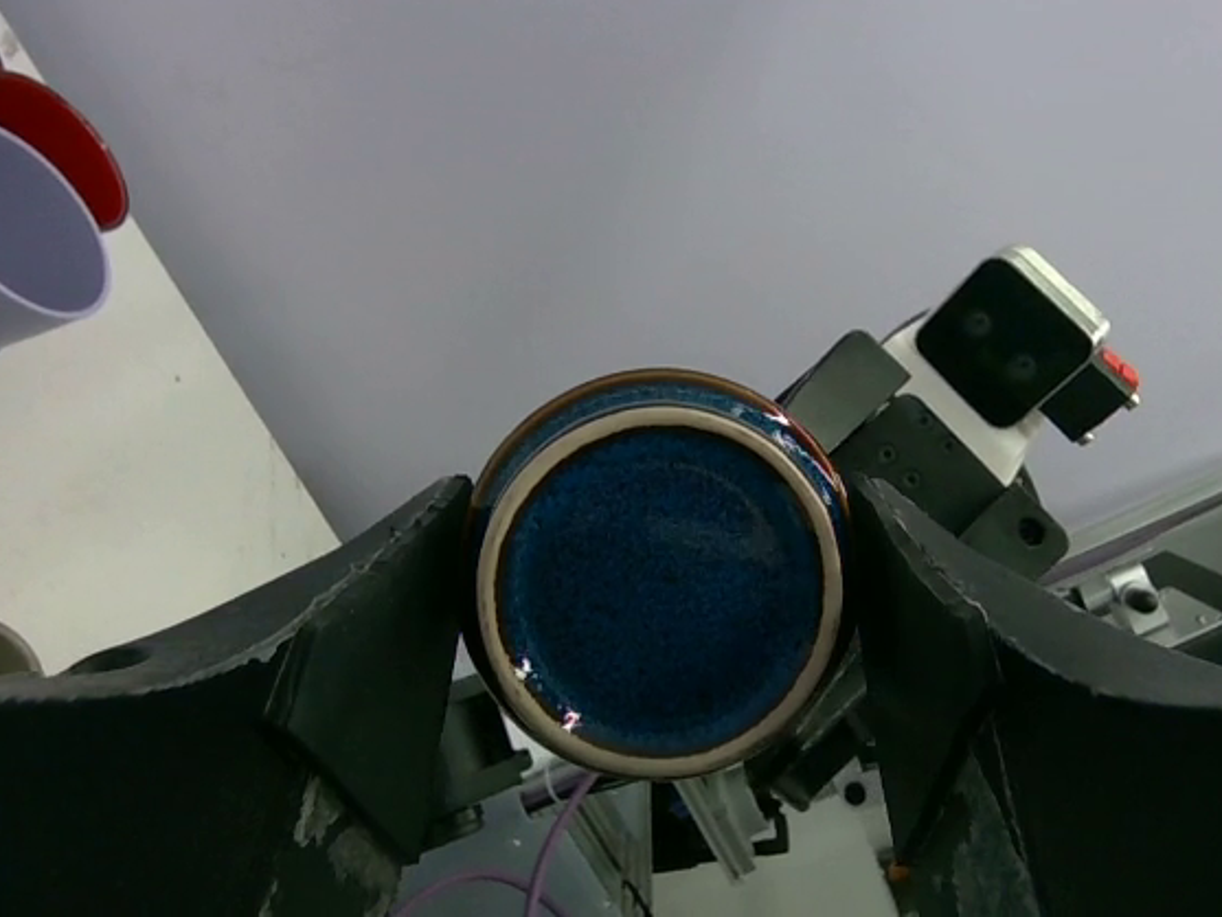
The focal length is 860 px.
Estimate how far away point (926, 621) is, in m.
0.097
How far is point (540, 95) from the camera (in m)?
0.691
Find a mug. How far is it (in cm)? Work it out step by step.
Location: (654, 556)
Opposite edges: (645, 777), (663, 370)
Apparent size = sqrt((663 - 645)**2 + (777 - 370)**2) = 407 px
True size ~ 5.7 cm
Depth = focal length * true size / apparent size = 860 * 5.7 / 407 = 12.0 cm
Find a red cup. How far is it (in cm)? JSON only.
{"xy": [29, 110], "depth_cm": 46.3}
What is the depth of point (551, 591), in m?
0.119
